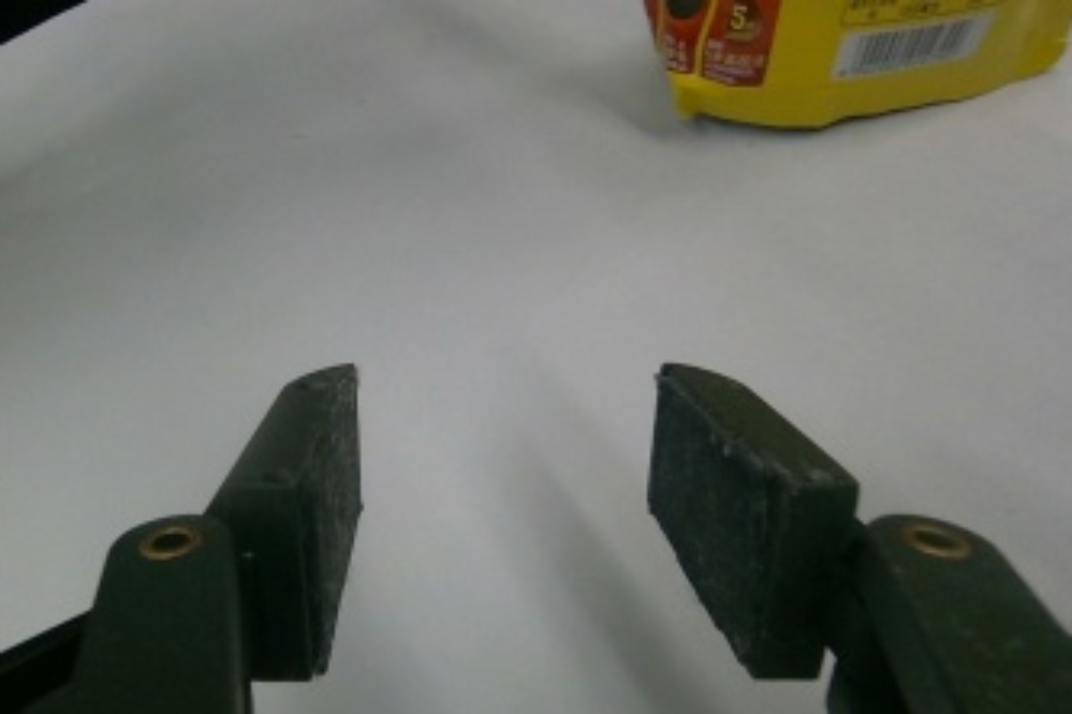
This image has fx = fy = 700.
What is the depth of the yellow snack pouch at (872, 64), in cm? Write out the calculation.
True span ≈ 9.8 cm
Edges: (664, 64), (1051, 64)
Apparent span = 1051 - 664 = 387 px
Depth = focal length * true span / apparent span = 700 * 9.8 / 387 = 17.7 cm
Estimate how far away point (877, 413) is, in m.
0.146
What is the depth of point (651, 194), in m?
0.194
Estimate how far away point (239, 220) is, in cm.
23.1
